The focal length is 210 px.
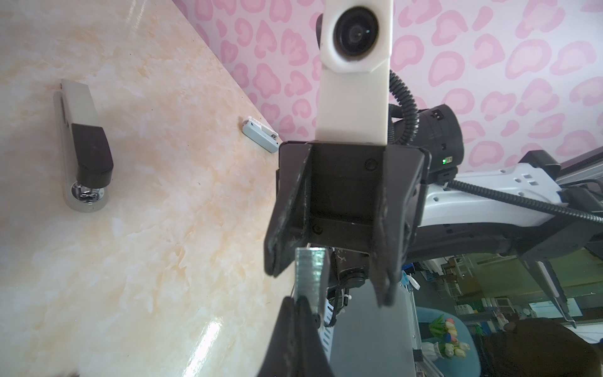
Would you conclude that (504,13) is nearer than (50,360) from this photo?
No

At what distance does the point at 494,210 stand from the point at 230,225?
371mm

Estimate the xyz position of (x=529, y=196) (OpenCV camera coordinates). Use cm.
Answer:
(27.0, 0.9, 24.1)

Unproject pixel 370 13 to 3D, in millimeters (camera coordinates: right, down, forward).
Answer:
(38, -82, 106)

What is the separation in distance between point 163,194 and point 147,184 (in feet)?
0.079

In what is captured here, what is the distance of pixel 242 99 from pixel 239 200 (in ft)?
0.968

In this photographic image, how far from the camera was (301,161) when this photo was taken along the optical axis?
0.395ft

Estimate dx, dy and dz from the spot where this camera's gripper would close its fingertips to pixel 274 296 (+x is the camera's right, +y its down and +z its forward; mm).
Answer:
(-35, 132, 287)

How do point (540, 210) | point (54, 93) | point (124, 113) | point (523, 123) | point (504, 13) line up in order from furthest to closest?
point (523, 123), point (504, 13), point (124, 113), point (54, 93), point (540, 210)

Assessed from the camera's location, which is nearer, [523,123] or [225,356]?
[225,356]

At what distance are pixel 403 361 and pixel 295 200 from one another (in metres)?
0.734

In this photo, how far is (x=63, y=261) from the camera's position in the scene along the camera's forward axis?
0.708 ft

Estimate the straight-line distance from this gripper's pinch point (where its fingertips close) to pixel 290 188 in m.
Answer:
0.052

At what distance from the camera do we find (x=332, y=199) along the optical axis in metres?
0.148

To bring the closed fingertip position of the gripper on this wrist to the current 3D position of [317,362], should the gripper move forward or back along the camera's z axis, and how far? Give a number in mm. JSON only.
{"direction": "back", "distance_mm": 34}

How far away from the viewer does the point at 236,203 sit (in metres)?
0.407

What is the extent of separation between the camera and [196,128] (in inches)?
16.33

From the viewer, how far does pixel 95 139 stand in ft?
0.751

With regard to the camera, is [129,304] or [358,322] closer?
[129,304]

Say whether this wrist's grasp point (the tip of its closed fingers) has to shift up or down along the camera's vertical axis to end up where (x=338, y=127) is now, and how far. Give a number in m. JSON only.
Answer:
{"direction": "up", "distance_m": 0.088}

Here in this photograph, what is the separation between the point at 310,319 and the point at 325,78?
0.396 ft

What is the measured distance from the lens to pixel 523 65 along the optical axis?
449mm

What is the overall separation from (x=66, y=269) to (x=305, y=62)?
0.595 m

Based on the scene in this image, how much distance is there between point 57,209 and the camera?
229 mm

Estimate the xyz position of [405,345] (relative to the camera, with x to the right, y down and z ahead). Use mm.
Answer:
(340, 446, 639)

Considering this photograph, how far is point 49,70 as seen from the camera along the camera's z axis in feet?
0.910

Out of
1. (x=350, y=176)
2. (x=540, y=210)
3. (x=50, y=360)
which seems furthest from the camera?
(x=540, y=210)
